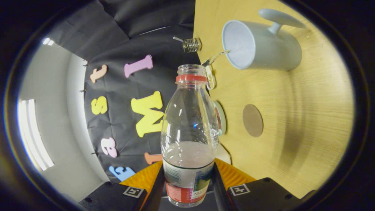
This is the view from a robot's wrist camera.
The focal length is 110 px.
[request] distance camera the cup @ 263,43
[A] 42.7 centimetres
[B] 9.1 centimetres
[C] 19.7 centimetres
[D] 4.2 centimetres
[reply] [B] 9.1 centimetres
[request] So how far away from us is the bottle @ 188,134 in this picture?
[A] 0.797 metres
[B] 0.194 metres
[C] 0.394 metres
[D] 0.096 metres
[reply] [D] 0.096 metres
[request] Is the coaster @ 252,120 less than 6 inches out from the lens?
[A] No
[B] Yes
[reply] [A] No
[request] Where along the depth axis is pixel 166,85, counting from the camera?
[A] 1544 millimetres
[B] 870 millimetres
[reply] [B] 870 millimetres
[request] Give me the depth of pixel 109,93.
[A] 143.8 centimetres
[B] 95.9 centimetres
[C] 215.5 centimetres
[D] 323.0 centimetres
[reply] [B] 95.9 centimetres
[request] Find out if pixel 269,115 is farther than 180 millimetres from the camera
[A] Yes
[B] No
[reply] [A] Yes
